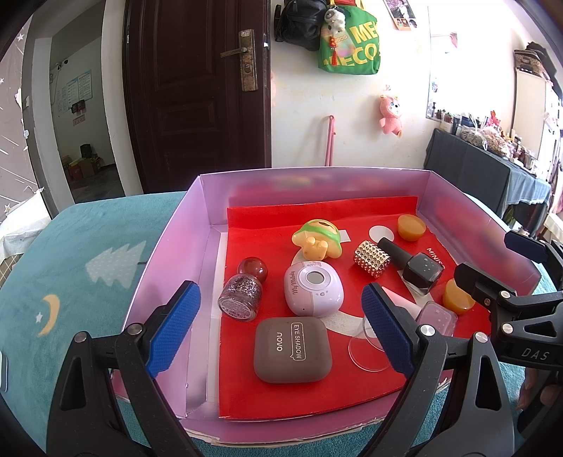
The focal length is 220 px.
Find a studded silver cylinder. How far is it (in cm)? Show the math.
Pixel: (371, 260)
Edge pixels: (362, 269), (379, 248)
Apparent span = √((379 - 362)² + (269 - 248)²) = 27 px
Real span ≈ 2.4 cm
Depth = focal length · real span / apparent span = 220 · 2.4 / 27 = 19.6 cm
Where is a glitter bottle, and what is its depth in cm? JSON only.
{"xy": [240, 296], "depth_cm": 14.4}
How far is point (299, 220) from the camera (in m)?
0.244
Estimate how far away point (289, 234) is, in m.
0.235
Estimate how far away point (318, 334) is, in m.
0.123
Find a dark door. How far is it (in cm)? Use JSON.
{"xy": [196, 98], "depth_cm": 74.6}
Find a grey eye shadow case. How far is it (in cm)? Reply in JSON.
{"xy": [293, 351], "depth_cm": 11.2}
